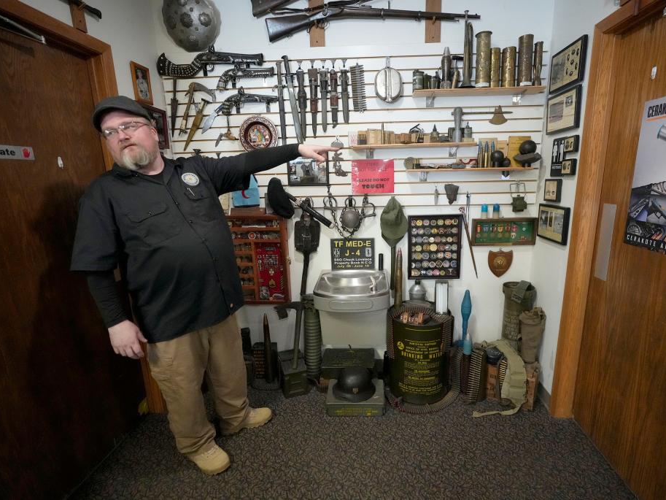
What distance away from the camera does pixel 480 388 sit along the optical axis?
2.34m

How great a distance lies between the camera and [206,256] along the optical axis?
5.55ft

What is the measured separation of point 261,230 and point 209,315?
38.7 inches

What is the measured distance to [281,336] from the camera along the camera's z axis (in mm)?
2898

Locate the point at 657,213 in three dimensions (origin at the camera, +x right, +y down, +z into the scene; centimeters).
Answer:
(147, -17, 146)

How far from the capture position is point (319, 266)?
2712 millimetres

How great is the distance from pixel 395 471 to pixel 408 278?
1.34 meters

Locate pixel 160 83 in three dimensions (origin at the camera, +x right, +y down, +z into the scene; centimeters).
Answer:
(-130, -125, 247)

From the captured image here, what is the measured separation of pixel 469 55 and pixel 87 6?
2320 millimetres

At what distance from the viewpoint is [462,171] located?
247 cm

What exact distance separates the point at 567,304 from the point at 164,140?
119 inches

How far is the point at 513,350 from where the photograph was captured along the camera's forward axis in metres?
2.43

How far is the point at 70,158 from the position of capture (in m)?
1.79

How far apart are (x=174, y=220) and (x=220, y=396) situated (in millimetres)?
1152

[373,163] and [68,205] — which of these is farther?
[373,163]

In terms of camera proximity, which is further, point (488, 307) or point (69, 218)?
point (488, 307)

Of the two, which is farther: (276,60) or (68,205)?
(276,60)

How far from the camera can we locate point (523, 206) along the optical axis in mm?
2420

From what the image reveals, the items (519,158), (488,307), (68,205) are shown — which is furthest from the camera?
(488,307)

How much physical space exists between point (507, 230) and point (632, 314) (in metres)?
1.01

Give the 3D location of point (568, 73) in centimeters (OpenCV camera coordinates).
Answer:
(146, -109, 200)

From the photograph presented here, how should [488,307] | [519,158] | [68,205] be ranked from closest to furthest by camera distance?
1. [68,205]
2. [519,158]
3. [488,307]

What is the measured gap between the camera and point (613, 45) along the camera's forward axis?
1714 millimetres
